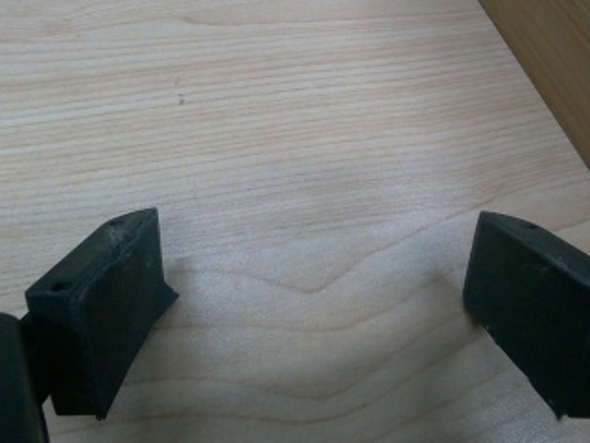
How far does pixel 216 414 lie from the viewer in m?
0.088

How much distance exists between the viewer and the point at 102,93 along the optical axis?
0.129 meters

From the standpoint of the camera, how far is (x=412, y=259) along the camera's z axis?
0.349 feet

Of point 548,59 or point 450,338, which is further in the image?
point 548,59

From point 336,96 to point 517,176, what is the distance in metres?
0.059

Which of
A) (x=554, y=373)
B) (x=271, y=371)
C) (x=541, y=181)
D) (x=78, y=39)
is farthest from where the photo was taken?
(x=78, y=39)

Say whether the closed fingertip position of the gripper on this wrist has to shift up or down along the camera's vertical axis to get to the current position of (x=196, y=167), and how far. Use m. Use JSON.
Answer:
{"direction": "up", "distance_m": 0.024}

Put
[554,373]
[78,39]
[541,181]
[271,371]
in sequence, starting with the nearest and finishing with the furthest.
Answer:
1. [554,373]
2. [271,371]
3. [541,181]
4. [78,39]

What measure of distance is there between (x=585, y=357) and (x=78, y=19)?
0.579 ft

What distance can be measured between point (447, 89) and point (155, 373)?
121 millimetres

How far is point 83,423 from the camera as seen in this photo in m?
0.083

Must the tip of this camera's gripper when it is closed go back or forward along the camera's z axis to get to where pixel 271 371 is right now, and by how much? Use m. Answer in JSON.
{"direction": "back", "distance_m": 0.021}

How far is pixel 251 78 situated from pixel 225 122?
0.066ft

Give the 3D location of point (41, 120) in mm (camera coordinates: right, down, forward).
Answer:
(-80, -32, 123)

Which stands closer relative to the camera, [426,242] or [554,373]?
[554,373]

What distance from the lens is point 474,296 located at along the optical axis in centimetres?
9.4

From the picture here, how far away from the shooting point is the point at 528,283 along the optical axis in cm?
7.3

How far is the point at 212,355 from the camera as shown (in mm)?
94

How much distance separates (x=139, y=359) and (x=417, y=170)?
0.091 m

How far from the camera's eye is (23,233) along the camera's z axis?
10.6 cm

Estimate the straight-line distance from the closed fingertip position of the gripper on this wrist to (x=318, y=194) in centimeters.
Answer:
1.5

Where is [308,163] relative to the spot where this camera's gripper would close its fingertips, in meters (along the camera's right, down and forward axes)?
(-0.001, -0.025, 0.005)

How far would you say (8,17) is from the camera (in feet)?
0.469

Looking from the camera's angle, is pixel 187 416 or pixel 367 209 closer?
pixel 187 416

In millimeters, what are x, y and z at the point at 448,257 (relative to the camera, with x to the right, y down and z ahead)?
(40, 9, 107)

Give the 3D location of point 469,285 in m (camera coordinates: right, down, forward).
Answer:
(0.042, 0.015, 0.099)

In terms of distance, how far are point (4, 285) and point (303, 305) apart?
77 millimetres
